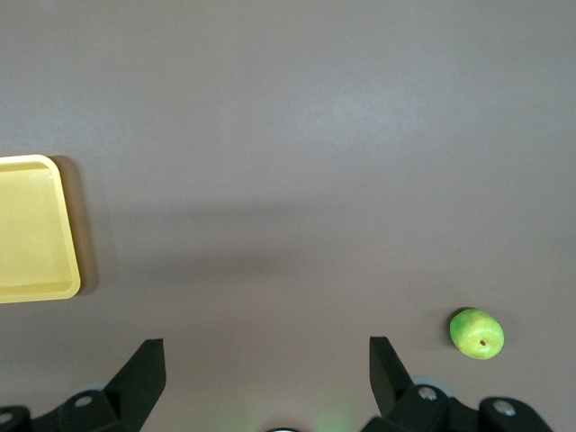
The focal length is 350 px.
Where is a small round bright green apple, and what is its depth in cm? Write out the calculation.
Location: (477, 333)
Endpoints: (460, 350), (493, 318)
Span in the image = sqrt((493 - 460)**2 + (350 - 318)**2) = 46 px
True span ~ 7.7 cm
Distance = focal length * true span / span in the image = 350 * 7.7 / 46 = 58.6 cm
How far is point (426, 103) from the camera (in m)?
0.574
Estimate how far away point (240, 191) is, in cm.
61.7
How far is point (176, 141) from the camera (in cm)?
60.6
